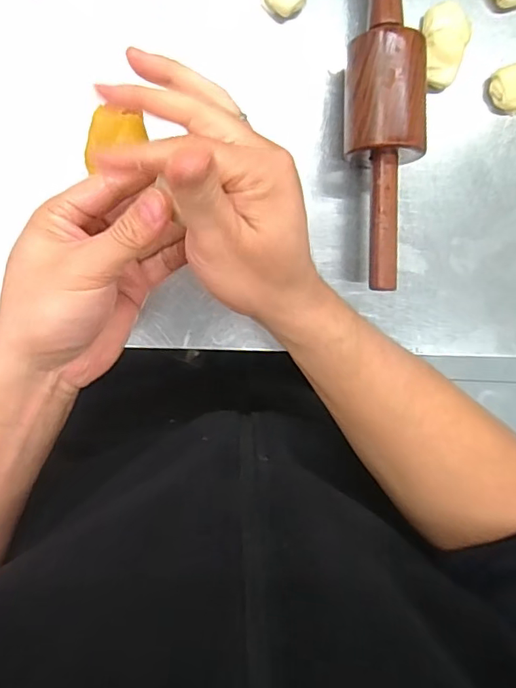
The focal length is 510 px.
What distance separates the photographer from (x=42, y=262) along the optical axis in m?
0.26

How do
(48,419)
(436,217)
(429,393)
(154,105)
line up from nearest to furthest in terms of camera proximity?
(154,105)
(48,419)
(429,393)
(436,217)

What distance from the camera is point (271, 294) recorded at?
265mm

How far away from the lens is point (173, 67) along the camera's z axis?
0.835 ft

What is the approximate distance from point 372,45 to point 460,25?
0.344 feet

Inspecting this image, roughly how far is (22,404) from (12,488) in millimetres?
59

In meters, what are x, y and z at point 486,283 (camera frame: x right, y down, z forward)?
(0.198, -0.054, 0.445)

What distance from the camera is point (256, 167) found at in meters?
0.23

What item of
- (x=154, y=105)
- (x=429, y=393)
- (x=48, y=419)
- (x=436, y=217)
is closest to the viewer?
(x=154, y=105)

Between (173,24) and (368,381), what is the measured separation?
0.33 meters

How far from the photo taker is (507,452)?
0.33 m

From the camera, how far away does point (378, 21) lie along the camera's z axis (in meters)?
0.37

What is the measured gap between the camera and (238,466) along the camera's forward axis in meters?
0.29

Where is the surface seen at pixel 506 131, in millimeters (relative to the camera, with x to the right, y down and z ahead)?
(217, -187, 433)

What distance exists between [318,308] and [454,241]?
8.57 inches

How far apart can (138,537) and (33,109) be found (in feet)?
1.18

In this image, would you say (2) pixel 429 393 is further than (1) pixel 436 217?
No

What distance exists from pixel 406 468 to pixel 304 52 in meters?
0.34

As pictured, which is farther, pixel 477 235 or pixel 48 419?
pixel 477 235

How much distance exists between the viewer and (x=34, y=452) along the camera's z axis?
0.30 meters

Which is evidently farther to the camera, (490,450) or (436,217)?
(436,217)

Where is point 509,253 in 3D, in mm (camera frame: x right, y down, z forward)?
(220, -81, 446)

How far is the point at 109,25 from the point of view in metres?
0.39
